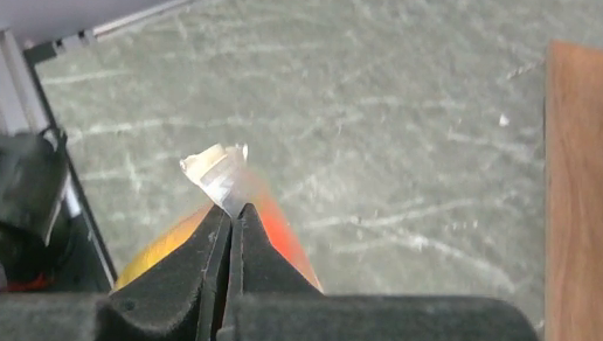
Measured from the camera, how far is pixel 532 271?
48.9cm

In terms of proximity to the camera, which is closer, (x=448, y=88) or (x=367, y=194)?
(x=367, y=194)

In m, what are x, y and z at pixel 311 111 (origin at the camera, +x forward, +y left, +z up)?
(0.563, -0.010, 0.065)

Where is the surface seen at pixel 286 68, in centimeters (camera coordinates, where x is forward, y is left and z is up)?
(59.2, 1.8, 12.0)

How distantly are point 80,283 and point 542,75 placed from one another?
1.812ft

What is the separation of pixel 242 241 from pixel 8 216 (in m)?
0.283

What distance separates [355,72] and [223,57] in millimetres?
156

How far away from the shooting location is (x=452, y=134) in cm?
56.1

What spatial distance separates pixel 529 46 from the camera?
0.639m

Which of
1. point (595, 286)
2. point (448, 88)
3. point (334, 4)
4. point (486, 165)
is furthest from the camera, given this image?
point (334, 4)

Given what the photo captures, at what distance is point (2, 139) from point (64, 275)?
5.80 inches

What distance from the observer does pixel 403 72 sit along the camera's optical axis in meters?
0.601

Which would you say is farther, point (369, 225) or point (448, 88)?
point (448, 88)

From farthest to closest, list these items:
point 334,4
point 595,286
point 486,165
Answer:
point 334,4
point 486,165
point 595,286

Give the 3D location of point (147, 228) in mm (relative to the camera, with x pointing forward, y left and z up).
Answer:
(477, 148, -55)

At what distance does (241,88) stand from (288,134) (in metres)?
0.082

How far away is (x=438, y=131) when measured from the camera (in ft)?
1.845

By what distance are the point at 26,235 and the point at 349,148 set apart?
1.059 ft

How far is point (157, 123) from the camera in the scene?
538 millimetres

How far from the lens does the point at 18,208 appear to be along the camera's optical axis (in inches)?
13.03

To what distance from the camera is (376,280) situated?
472 mm

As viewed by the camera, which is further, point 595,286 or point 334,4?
point 334,4

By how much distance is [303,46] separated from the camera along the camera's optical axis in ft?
2.007
